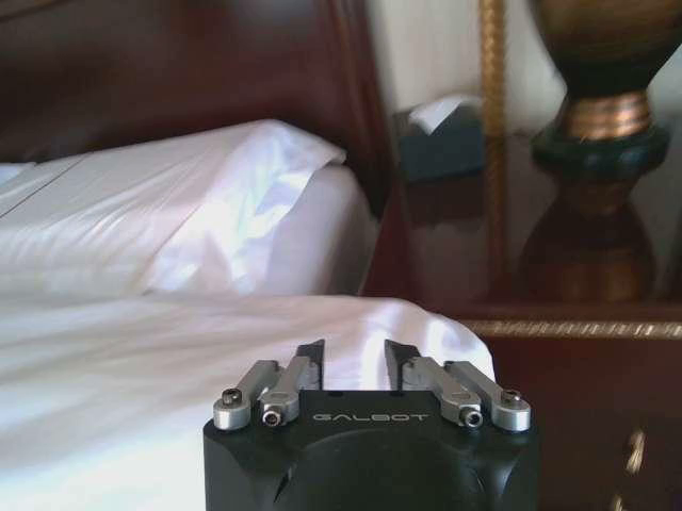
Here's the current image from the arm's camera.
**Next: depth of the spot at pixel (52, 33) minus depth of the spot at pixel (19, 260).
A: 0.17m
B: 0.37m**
A

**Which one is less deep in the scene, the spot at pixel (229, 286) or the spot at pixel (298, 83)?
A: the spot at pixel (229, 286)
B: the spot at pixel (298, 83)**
A

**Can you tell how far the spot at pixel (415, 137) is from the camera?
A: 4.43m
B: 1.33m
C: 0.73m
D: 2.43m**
C

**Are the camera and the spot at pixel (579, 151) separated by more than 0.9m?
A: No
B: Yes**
A

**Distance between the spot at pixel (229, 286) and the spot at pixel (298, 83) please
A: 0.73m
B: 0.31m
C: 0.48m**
C

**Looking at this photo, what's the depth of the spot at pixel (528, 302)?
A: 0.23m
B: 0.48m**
B

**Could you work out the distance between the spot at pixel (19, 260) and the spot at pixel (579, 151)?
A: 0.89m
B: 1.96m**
A

